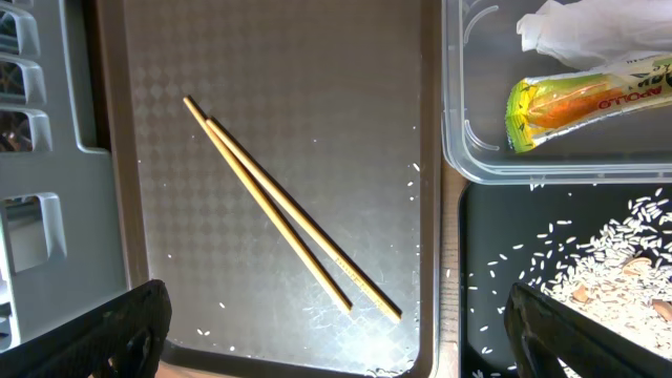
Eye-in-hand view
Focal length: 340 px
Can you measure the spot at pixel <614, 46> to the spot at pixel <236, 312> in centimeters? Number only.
35.9

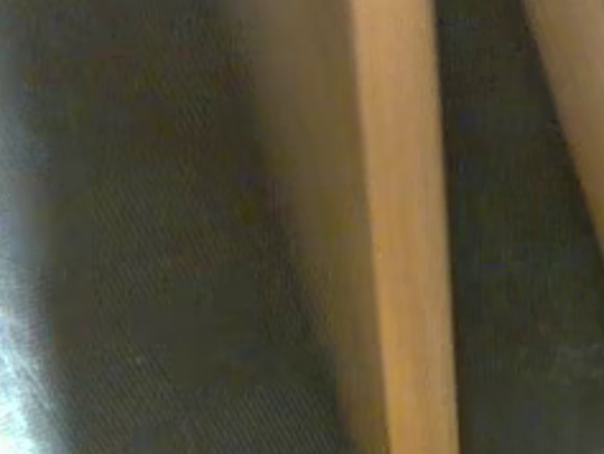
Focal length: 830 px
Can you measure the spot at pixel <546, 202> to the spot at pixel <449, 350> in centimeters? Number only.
1.8

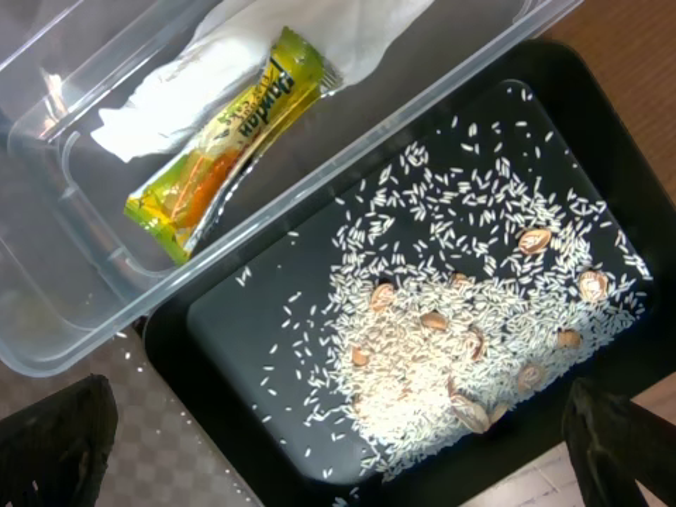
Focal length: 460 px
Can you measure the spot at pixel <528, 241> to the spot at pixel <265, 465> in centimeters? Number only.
20.7

